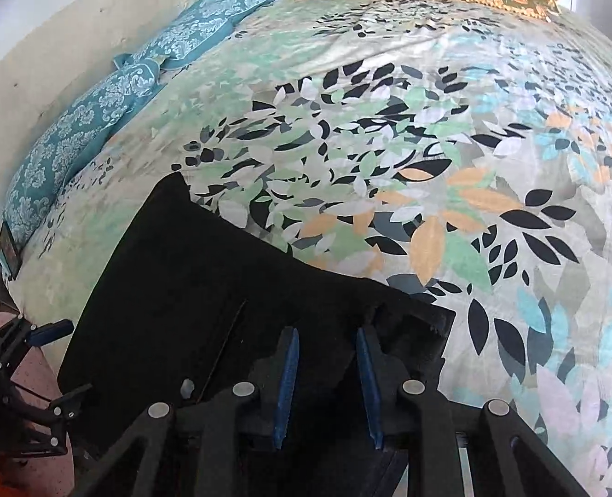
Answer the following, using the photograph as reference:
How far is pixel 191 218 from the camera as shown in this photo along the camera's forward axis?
22.4 centimetres

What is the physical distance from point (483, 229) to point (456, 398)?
130 mm

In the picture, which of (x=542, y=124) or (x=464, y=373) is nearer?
(x=464, y=373)

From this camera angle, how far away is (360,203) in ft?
0.78

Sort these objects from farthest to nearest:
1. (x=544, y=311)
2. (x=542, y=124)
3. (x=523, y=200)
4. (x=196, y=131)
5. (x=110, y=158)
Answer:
1. (x=110, y=158)
2. (x=196, y=131)
3. (x=542, y=124)
4. (x=523, y=200)
5. (x=544, y=311)

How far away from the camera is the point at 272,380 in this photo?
3.24 inches

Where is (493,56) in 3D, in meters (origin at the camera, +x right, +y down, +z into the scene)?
(0.302, -0.328, 0.311)

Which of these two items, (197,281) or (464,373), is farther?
(197,281)

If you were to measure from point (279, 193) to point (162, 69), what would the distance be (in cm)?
82.1

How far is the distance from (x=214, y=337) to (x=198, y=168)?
0.883ft

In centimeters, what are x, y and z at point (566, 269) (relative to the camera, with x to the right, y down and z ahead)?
(19.9, 1.3, 14.8)

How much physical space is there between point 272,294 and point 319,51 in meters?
0.50

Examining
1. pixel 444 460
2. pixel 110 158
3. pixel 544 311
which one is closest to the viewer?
pixel 444 460

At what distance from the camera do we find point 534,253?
165 mm

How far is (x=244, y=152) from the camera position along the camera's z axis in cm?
34.0

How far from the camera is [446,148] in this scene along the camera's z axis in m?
0.24

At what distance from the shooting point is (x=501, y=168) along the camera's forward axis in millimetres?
215

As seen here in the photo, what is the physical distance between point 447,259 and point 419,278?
2.7 cm

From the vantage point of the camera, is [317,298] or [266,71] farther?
[266,71]

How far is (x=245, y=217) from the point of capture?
0.27 m

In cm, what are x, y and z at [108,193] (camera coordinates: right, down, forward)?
(-36.3, -10.3, 42.0)

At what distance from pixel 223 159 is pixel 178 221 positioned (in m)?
0.15

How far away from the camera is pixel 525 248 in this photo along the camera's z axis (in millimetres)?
171
